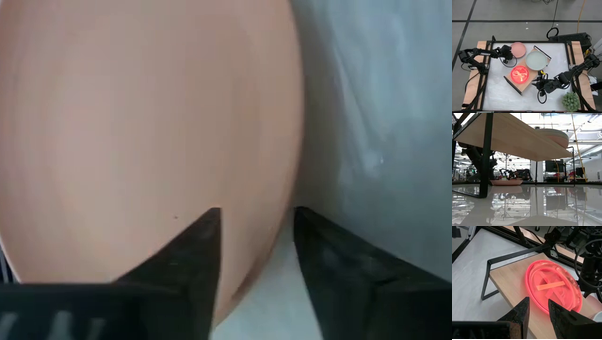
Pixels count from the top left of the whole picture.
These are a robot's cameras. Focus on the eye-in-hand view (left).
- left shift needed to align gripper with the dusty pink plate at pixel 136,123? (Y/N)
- Y
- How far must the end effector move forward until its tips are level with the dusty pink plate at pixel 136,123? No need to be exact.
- I'd say 2 in.
